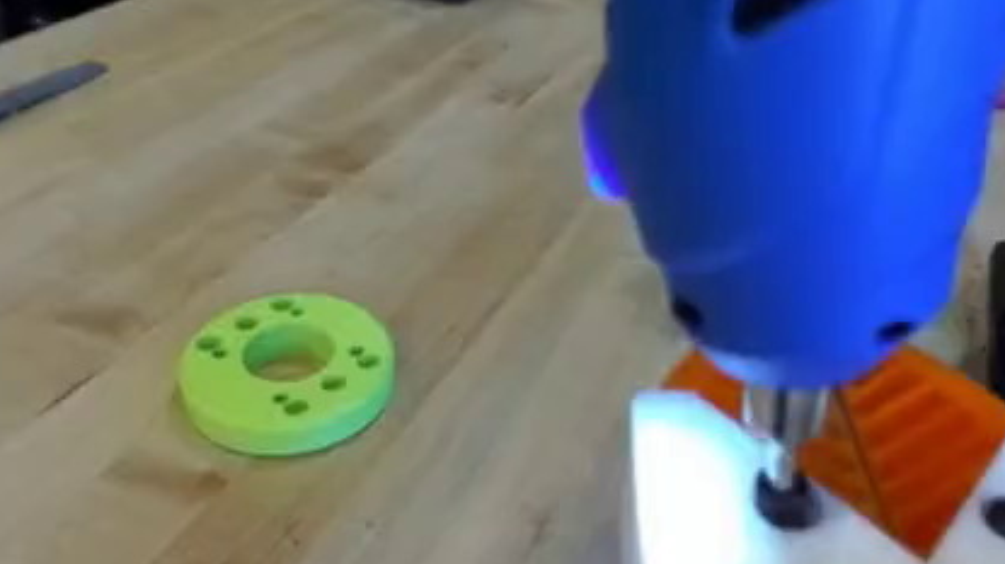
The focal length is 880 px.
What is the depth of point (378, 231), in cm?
50.5
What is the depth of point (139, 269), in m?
0.453
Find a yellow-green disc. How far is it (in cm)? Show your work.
Pixel: (289, 359)
Opposite edges: (180, 373), (393, 373)
Apparent size = 393 - 180 = 213 px
Actual size ~ 8.8 cm
Depth = focal length * actual size / apparent size = 880 * 8.8 / 213 = 36.4 cm
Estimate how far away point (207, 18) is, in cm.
72.8
